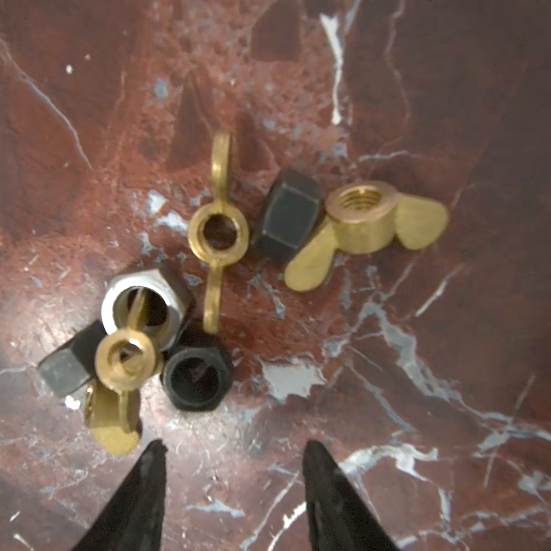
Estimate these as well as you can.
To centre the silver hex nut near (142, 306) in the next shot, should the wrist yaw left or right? Left
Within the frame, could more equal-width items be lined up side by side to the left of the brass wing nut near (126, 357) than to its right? No
